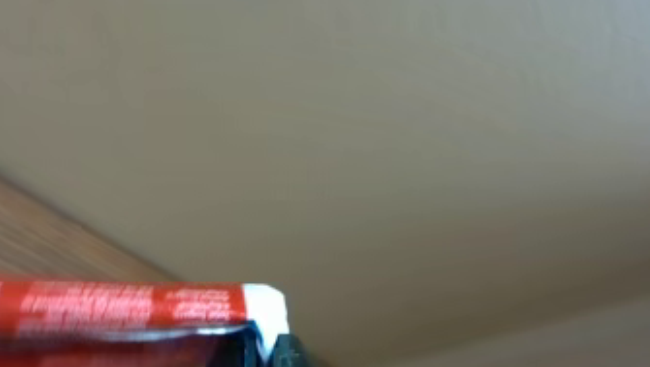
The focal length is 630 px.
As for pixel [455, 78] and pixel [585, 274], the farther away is pixel [585, 274].
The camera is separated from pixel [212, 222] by 400mm.
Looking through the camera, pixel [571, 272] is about 588mm away.
